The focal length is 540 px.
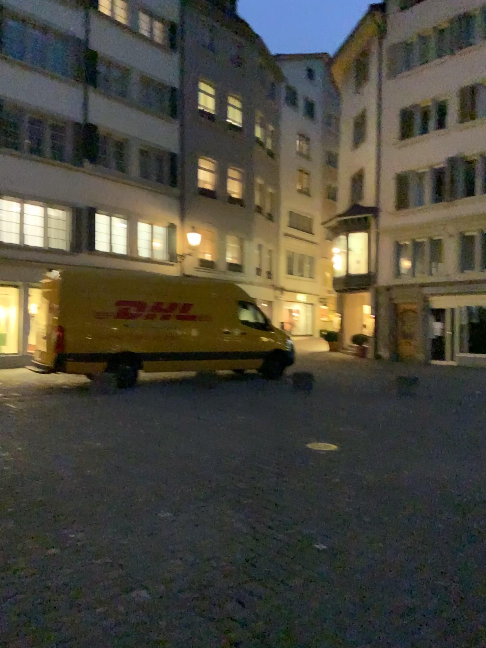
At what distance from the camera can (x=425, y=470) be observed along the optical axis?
15.6ft

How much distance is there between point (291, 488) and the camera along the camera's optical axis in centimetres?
430

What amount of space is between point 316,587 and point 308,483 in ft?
5.69

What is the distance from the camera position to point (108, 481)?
174 inches

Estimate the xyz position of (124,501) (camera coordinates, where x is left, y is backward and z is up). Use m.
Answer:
(0.87, -3.96, -1.36)

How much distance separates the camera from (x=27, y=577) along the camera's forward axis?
9.16ft

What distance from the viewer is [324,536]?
3.34 metres

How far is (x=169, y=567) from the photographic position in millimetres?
2912

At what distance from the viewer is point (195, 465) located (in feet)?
16.1

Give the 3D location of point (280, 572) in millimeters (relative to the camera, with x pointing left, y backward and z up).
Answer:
(-208, -2863, -1362)

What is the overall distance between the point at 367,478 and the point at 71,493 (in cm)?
241

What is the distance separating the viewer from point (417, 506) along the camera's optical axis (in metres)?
3.86

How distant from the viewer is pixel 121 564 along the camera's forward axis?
2938mm

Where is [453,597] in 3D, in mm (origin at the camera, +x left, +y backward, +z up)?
(-1020, -2592, -1355)
